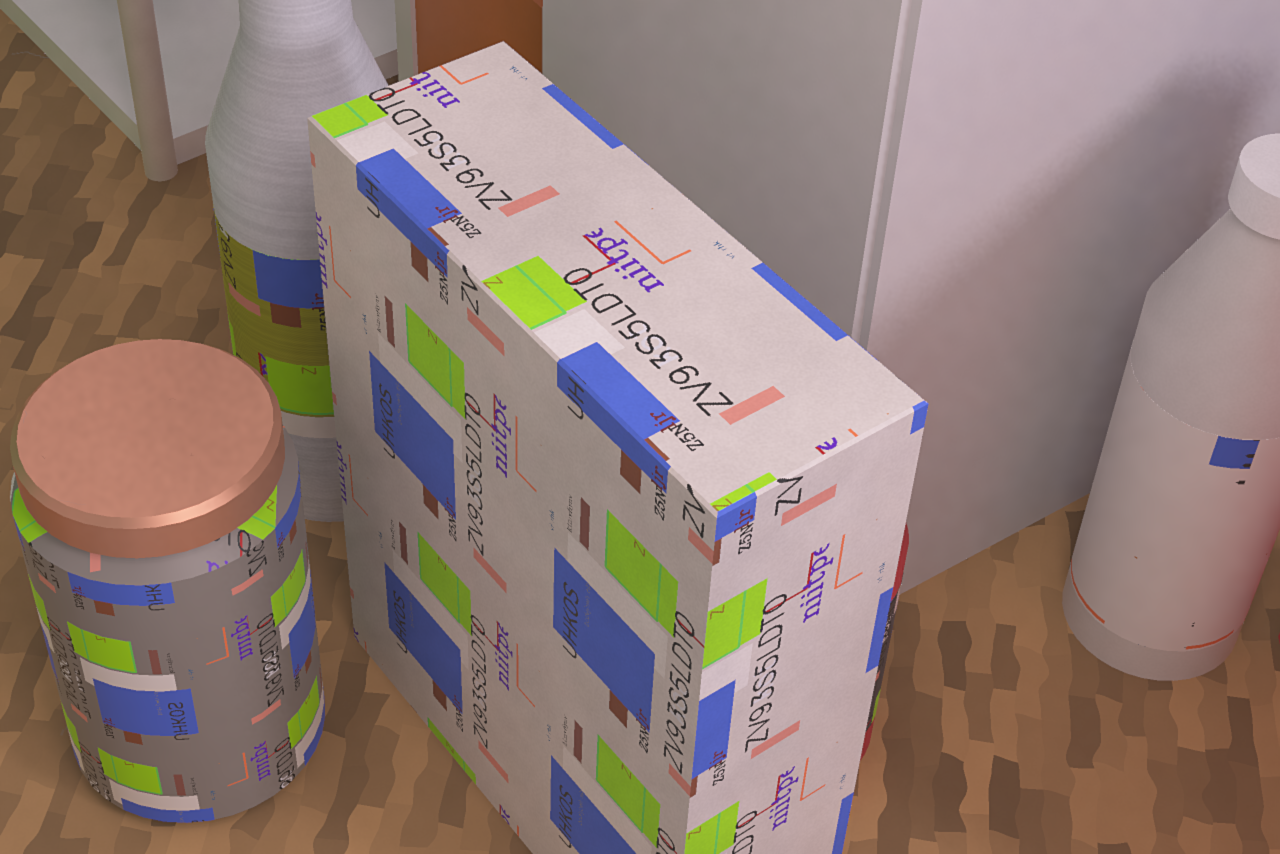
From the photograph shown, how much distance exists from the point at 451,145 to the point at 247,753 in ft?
0.63

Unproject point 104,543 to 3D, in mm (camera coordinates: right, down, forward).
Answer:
(-135, 29, 524)

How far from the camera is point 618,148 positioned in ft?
1.68

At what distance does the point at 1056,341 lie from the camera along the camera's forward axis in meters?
0.64

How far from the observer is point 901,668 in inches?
26.09

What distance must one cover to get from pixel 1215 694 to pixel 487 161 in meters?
0.31

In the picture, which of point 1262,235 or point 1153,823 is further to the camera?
point 1153,823

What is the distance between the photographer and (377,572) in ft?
2.02

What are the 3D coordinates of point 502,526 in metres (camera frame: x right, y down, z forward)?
(-0.035, 0.025, 0.524)

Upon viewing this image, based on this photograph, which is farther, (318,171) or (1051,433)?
(1051,433)

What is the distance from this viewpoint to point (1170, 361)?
0.58 meters

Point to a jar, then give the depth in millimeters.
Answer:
(171,576), 531 millimeters

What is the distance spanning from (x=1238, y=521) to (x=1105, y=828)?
0.10 meters

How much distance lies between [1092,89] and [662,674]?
0.683 ft

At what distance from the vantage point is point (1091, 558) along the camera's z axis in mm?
652

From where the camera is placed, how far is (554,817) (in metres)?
0.58

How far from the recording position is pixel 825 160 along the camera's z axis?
556 millimetres

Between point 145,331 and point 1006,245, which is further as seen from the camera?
point 145,331
